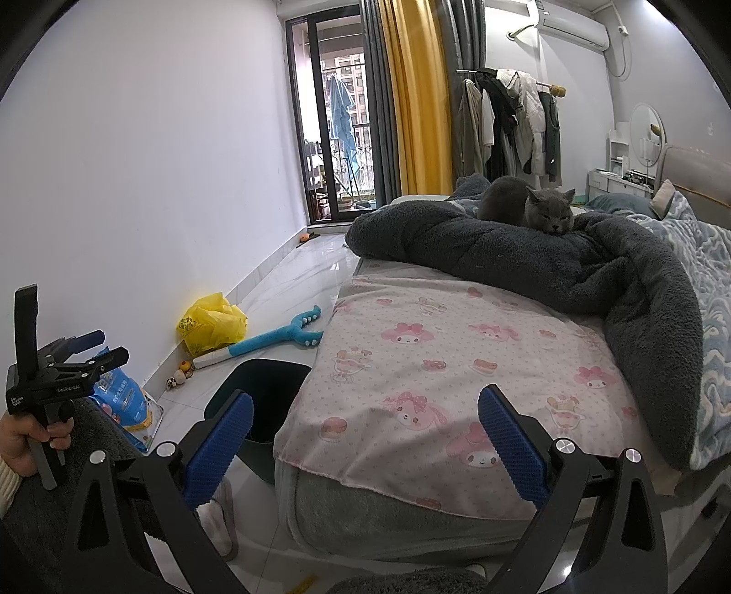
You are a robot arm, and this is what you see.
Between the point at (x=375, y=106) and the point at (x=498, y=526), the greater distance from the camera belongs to the point at (x=375, y=106).
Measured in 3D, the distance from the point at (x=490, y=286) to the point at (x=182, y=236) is 125.8 centimeters.
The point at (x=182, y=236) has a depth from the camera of 107.0 centimeters.
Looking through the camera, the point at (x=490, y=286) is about 50.2 centimeters away.
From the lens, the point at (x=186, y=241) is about 109.7 centimeters away.
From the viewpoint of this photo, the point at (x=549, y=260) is 42.4 centimeters away.
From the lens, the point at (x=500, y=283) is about 49.1 centimeters away.
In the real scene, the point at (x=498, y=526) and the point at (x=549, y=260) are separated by 43.3 centimeters, point to point.
